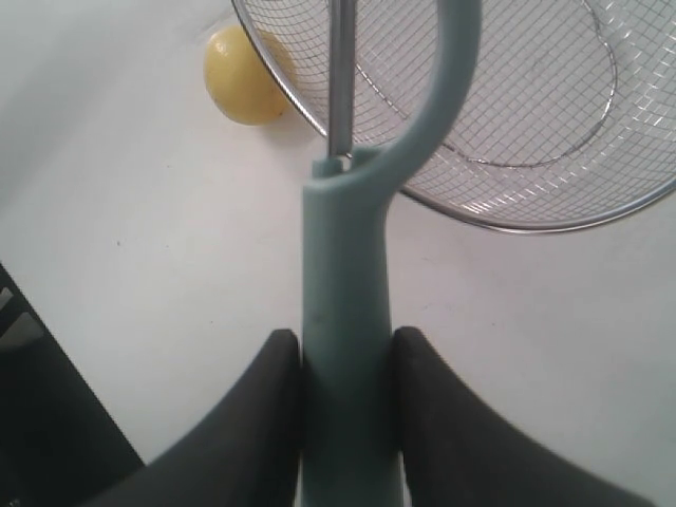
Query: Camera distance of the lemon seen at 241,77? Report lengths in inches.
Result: Approximately 12.4 inches.
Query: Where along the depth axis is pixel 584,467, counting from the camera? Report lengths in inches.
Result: Approximately 11.5 inches.
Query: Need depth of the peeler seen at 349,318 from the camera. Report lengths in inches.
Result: Approximately 4.0 inches.
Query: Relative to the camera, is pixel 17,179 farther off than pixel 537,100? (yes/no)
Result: Yes.
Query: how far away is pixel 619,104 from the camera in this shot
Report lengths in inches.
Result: Approximately 12.0 inches.
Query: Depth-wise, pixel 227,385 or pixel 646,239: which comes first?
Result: Pixel 646,239.
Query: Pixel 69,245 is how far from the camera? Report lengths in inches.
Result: Approximately 15.7 inches.
